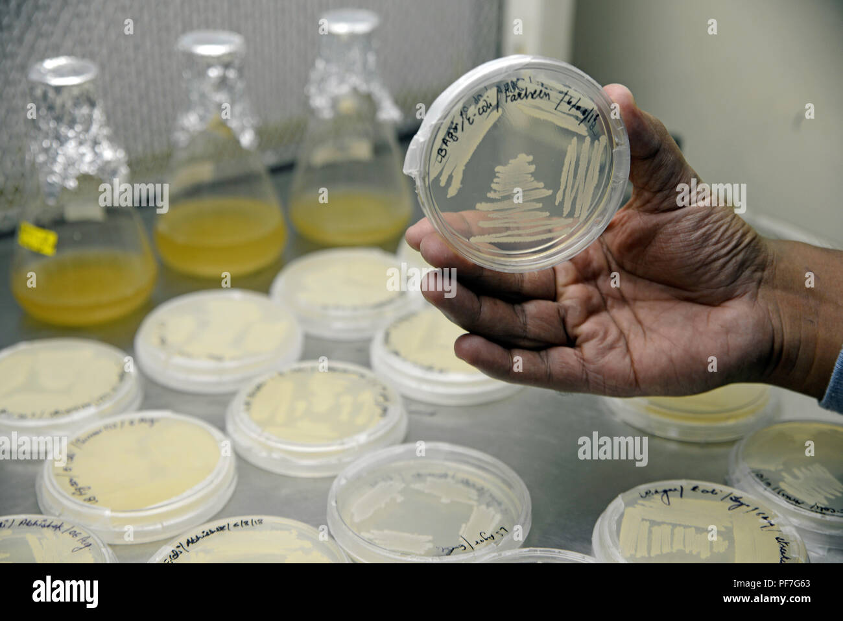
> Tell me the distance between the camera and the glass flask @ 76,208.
70.3 cm
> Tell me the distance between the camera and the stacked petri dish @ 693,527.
55.9 cm
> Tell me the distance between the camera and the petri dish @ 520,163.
54.3 cm
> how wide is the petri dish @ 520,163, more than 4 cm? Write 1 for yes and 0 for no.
1
